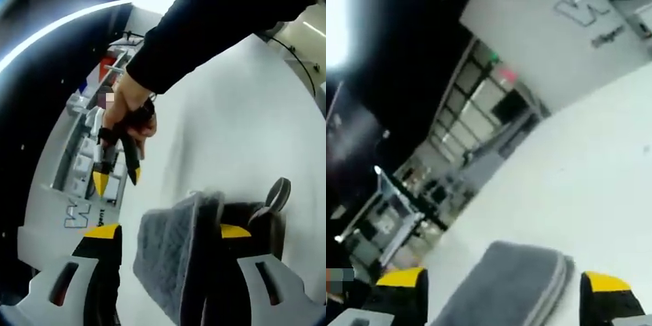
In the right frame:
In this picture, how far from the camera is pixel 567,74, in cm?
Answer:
221.1 cm
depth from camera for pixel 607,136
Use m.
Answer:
0.370 m
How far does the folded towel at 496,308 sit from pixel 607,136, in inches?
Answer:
15.7 in
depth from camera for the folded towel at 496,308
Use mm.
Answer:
185 mm
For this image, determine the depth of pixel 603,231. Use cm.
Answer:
19.1 cm
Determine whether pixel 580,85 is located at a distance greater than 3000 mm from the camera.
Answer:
no
